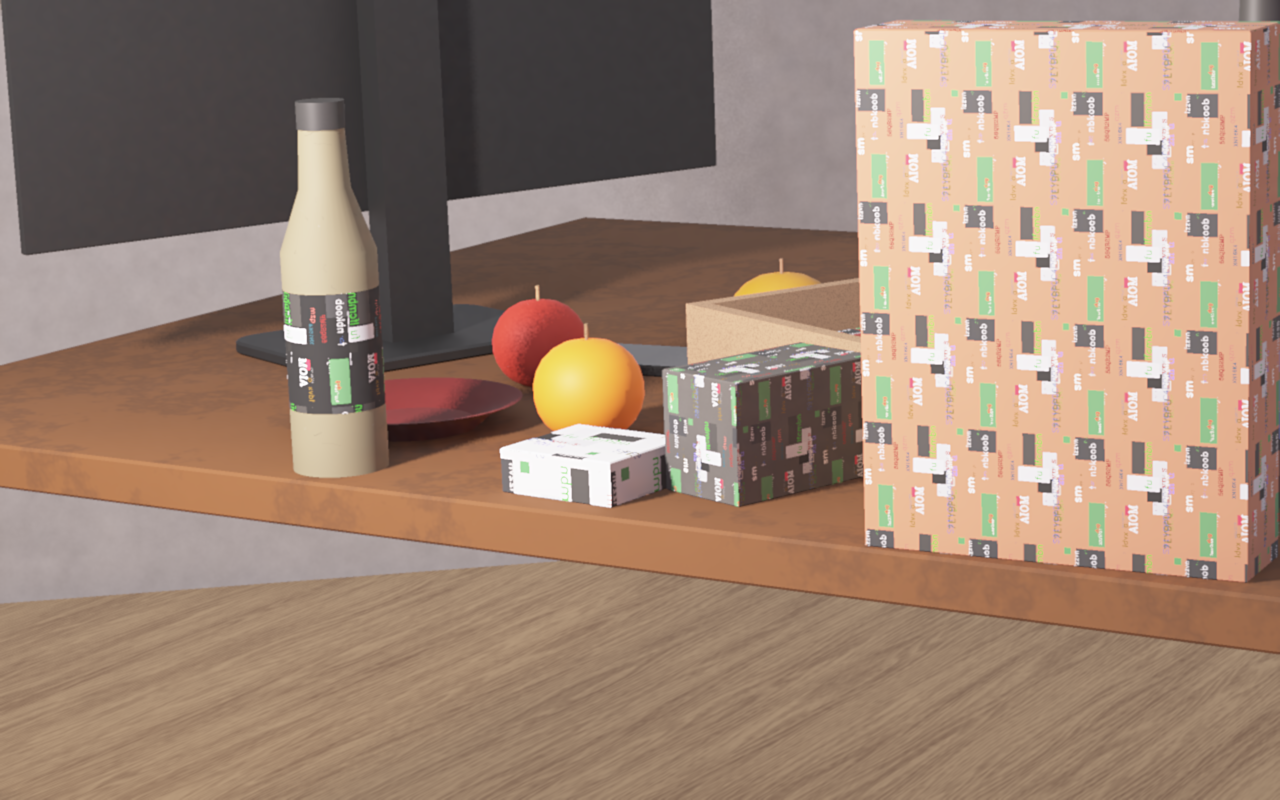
In the real scene, the box at pixel (586, 466) and the bottle at pixel (331, 309) are separated by 0.2 m, point to point.
Measured from the camera, the bottle at pixel (331, 309) is 1.8 m away.
Between the surface at (651, 22) and the box at pixel (586, 466), the one closer to the camera is the box at pixel (586, 466).
From the viewpoint of this photo, the surface at (1020, 497) is 1.5 m away.
